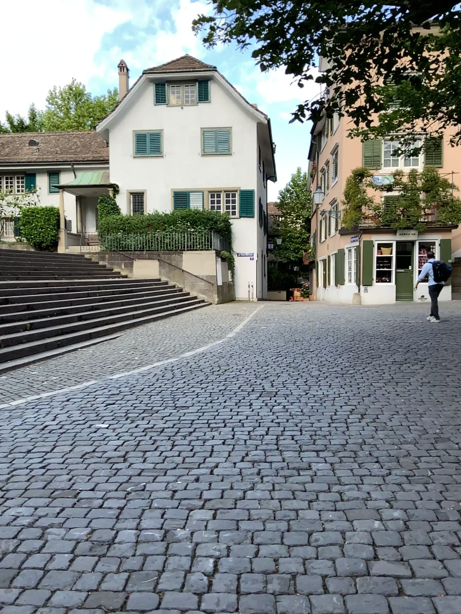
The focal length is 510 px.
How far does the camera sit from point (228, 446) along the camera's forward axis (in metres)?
4.11

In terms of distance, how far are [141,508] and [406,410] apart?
2805 millimetres

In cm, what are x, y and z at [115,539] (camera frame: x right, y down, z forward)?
(-62, 125, 272)

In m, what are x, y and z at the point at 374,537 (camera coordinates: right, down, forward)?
(0.75, 1.22, 2.68)

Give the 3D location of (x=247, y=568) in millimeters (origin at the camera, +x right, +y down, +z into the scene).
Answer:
(76, 1257, 2432)

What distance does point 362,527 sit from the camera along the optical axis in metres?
2.78

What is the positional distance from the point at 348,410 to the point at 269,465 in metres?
1.49

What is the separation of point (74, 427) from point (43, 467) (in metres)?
0.96

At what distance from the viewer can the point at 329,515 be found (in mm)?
2928

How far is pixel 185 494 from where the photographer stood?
3.25 meters

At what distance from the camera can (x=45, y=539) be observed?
2746mm

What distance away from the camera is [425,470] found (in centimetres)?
349

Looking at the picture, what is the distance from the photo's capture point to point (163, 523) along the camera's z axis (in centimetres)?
288

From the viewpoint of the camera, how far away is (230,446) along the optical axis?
411 cm

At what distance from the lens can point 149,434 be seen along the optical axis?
446cm
